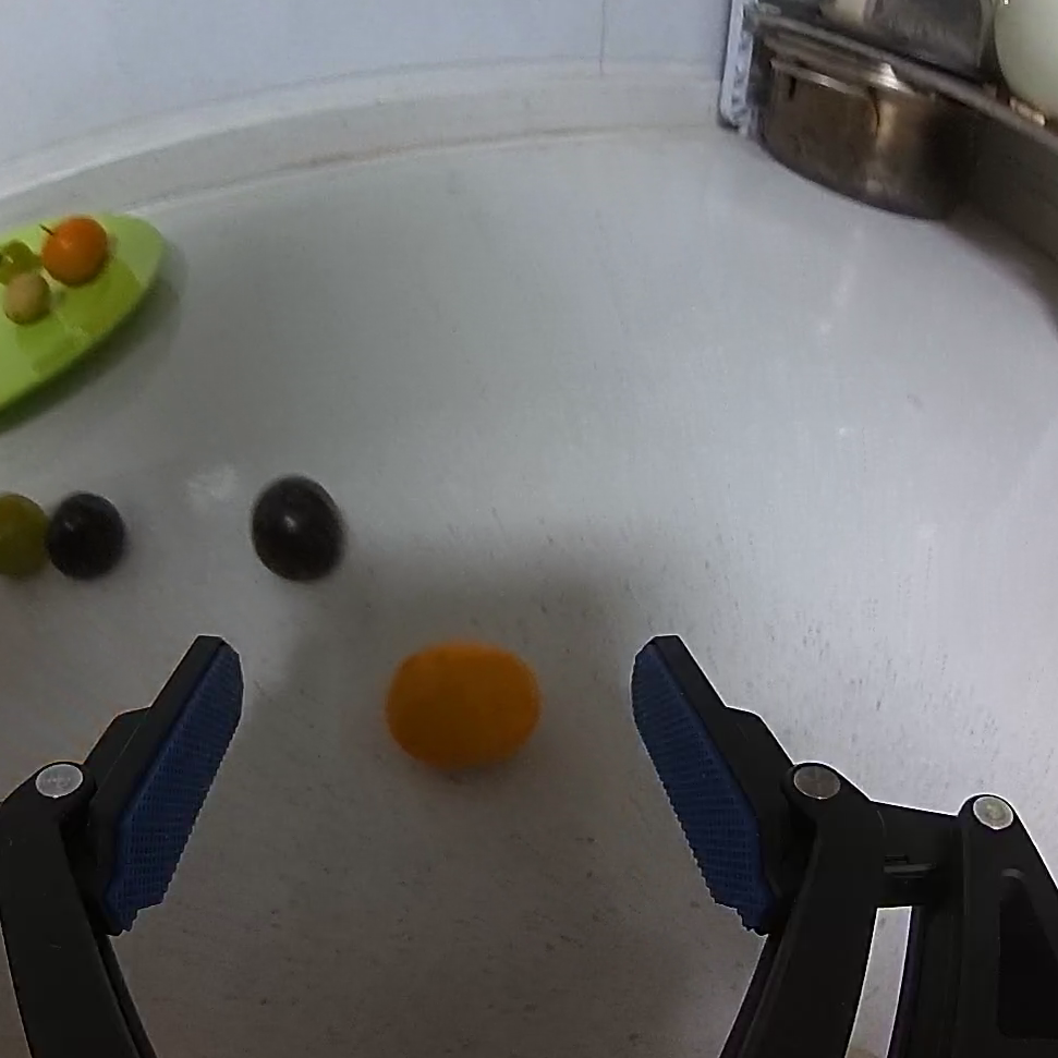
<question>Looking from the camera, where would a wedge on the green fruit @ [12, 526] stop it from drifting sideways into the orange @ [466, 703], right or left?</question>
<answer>right</answer>
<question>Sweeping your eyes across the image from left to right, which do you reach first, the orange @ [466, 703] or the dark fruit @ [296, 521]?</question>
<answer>the dark fruit</answer>
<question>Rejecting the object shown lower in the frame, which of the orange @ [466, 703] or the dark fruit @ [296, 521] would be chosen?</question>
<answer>the dark fruit</answer>
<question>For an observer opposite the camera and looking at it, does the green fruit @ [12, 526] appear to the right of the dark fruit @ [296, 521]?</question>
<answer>yes</answer>
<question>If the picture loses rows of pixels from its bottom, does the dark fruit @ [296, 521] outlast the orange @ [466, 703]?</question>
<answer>yes</answer>
